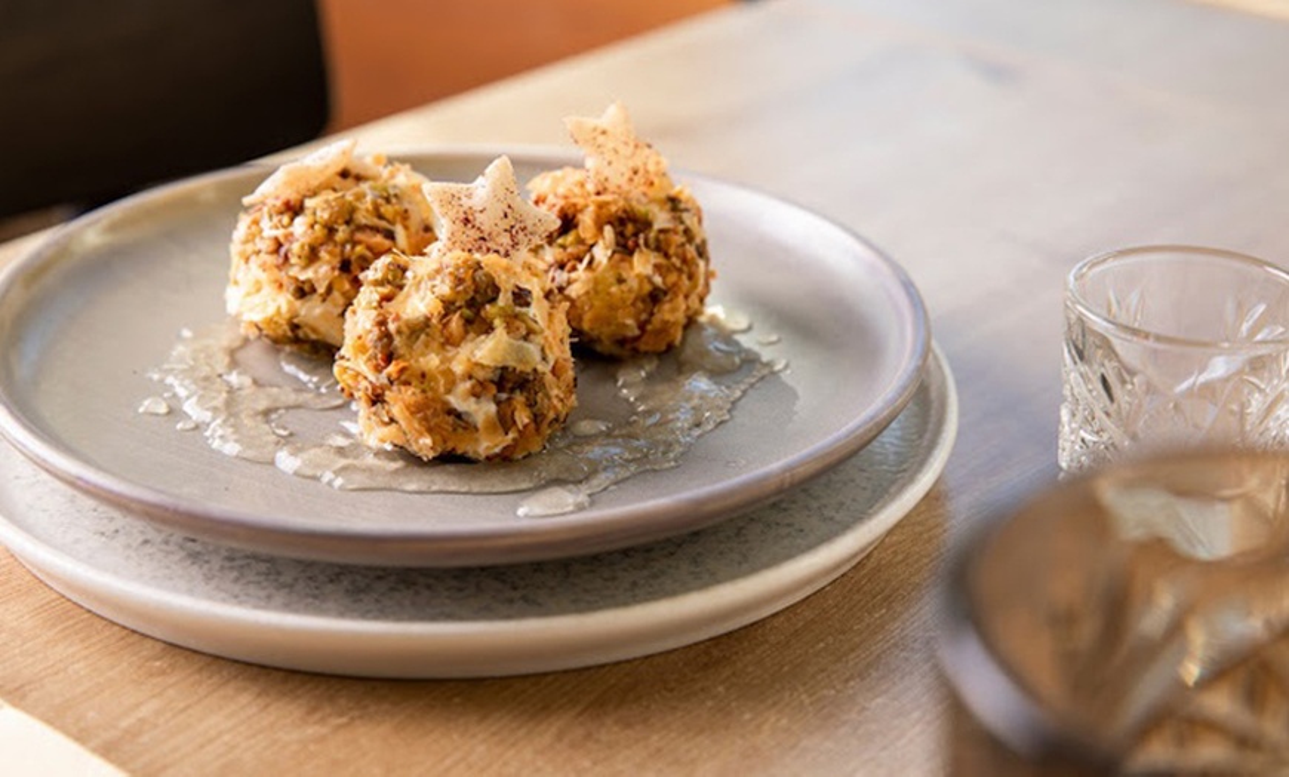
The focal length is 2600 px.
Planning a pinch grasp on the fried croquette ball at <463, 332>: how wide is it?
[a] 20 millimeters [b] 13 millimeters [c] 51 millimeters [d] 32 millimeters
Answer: c
